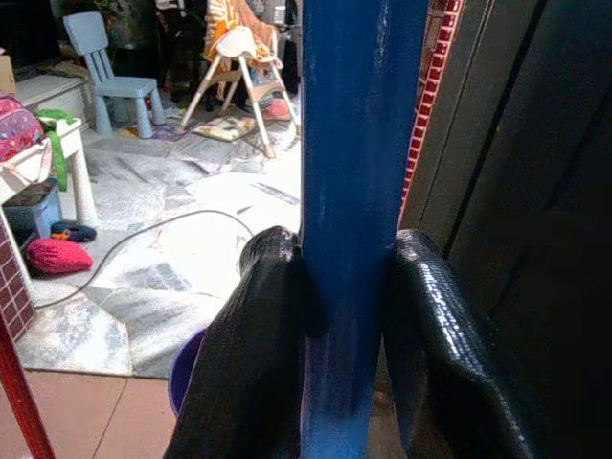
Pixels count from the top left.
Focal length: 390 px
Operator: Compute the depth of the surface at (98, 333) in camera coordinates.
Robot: The camera is 1092 millimeters from the surface at (98, 333).
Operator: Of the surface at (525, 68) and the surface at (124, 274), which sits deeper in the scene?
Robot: The surface at (124, 274) sits farther back.
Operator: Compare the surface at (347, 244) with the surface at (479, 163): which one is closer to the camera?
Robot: The surface at (347, 244) is nearer the lens.
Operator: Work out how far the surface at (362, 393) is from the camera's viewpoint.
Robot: Its depth is about 99 millimeters.
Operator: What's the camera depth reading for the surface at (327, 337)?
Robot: Somewhere near 87 millimeters.
